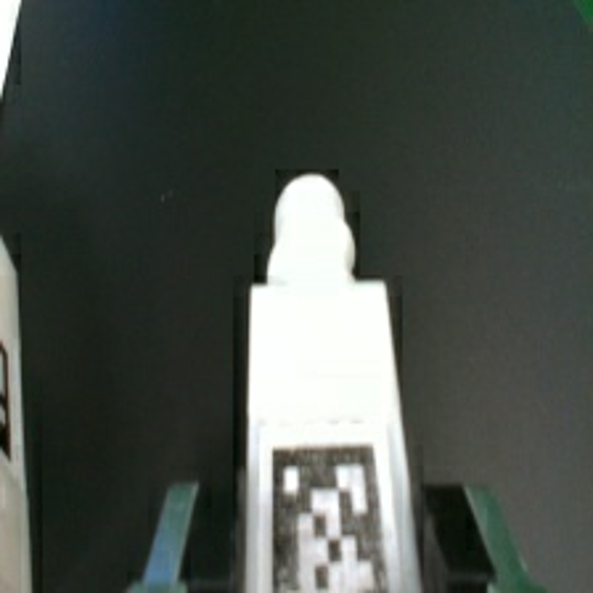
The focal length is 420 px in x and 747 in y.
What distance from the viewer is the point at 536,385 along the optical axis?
0.395ft

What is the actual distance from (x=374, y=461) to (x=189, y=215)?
85 millimetres

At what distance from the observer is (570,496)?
0.357 ft

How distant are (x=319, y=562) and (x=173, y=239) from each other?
0.09 meters

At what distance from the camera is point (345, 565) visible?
7.0 cm

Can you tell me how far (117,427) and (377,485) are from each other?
0.07m

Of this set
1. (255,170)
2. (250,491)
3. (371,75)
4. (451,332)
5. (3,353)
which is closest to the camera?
(250,491)

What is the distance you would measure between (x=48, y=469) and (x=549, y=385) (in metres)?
0.14

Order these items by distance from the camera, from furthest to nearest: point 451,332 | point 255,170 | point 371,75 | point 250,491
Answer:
point 371,75 > point 255,170 > point 451,332 > point 250,491

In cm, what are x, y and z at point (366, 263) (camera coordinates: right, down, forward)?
(2.1, -0.5, 13.4)

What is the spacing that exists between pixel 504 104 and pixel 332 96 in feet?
0.22

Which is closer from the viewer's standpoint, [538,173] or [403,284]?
[403,284]

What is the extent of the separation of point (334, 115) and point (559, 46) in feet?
0.34

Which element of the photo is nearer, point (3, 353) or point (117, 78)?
point (3, 353)

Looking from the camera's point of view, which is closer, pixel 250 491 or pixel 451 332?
pixel 250 491

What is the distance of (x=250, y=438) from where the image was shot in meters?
0.08

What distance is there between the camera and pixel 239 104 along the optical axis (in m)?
0.16

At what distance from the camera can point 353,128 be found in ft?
0.52

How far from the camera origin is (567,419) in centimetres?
11.7

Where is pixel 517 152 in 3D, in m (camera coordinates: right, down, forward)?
(0.081, -0.029, 0.156)

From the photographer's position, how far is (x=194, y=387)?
115 millimetres

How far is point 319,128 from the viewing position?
0.16m

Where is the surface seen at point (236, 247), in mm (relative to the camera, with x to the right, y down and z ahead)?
(-20, -8, 133)
